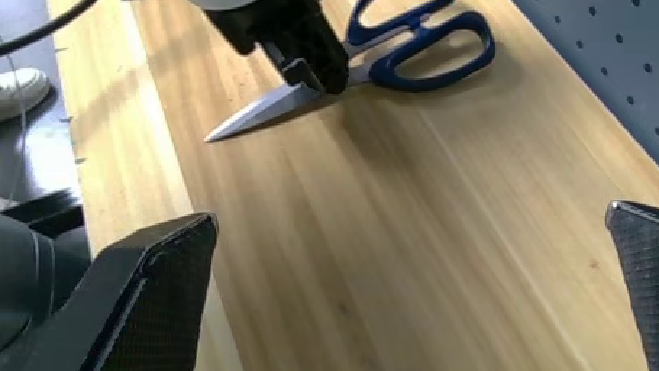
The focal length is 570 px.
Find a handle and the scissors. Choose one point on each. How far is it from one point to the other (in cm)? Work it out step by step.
Handle: at (383, 73), depth ~ 33.1 cm
Scissors: at (275, 106), depth ~ 32.6 cm
Offset across the image ~ 6.4 cm
Depth offset = 33.1 - 32.6 = 0.5 cm
Total distance = sqrt(offset across the image**2 + depth offset**2) = sqrt(6.4**2 + 0.5**2) = 6.4 cm
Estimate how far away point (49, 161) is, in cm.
108.2
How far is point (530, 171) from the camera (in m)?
0.302
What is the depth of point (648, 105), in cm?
31.2
